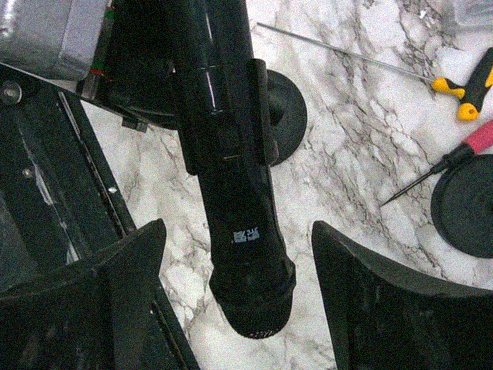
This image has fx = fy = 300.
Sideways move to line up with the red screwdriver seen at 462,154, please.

23.0 centimeters to the right

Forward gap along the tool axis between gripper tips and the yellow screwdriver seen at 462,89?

about 19.6 centimeters

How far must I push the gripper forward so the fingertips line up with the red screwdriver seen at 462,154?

about 14.5 centimeters

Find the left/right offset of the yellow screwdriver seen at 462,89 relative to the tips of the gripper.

23.0 centimeters to the right

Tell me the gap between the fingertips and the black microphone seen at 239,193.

about 2.1 centimeters

